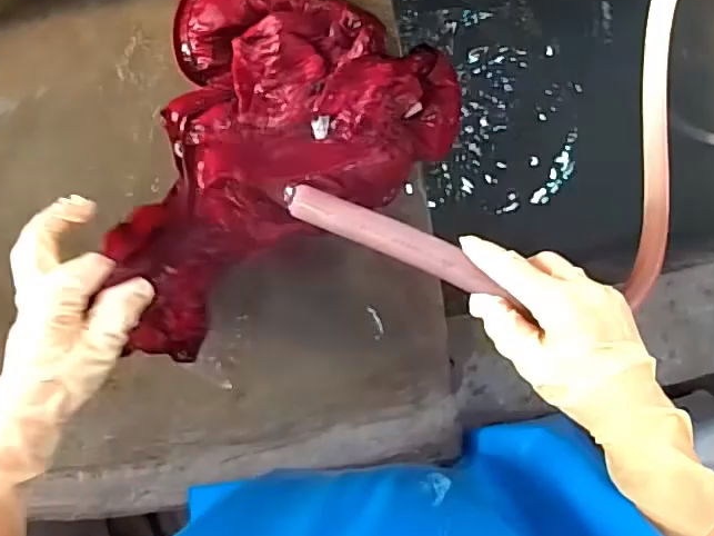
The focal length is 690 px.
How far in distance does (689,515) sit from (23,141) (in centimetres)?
61.9

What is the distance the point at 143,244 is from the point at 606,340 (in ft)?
0.97

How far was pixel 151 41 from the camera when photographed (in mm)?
587

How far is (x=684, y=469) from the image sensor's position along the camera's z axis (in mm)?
366

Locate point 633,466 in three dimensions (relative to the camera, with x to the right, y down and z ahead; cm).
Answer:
(16.8, 11.9, 37.7)

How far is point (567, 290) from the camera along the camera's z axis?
15.45 inches

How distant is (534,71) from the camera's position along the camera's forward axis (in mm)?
797

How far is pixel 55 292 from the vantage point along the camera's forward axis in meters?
0.39

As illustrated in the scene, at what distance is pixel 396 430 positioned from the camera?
2.156 ft

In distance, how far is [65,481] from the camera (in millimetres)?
618

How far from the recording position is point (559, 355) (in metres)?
0.40

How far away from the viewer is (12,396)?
36.9cm

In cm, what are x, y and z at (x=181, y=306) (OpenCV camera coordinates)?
(-12.2, 2.7, 46.8)

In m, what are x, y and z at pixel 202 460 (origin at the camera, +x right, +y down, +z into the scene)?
(-0.148, 0.190, 0.641)
